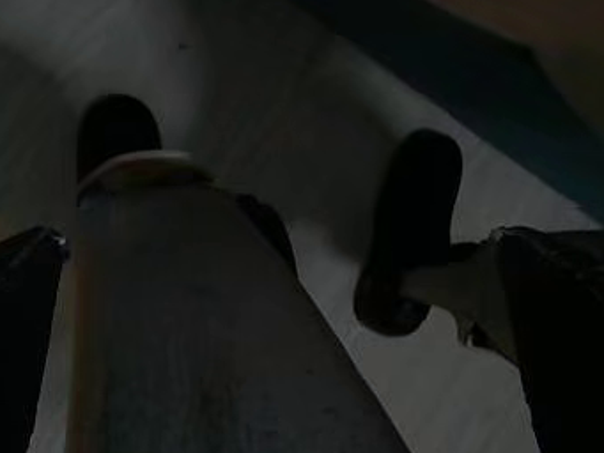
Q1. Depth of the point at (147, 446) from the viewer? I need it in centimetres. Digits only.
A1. 13.2

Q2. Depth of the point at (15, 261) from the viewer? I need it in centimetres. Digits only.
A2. 9.3

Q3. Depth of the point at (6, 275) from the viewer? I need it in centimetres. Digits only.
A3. 8.9

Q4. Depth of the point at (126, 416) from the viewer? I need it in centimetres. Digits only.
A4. 14.0

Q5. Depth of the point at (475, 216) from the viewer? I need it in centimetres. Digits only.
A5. 64.9

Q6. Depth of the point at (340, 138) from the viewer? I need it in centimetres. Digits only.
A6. 60.6

